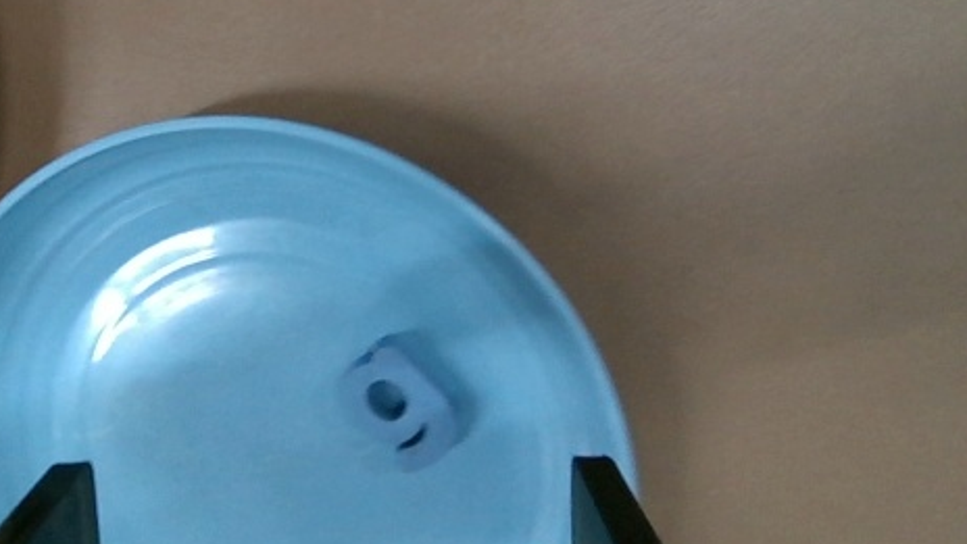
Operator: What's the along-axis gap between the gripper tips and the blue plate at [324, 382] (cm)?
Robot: about 5.9 centimetres
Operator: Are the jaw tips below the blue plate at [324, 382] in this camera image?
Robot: yes
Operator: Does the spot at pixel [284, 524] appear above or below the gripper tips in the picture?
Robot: below
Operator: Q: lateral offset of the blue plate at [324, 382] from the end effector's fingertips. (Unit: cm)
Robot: left: 0.7 centimetres
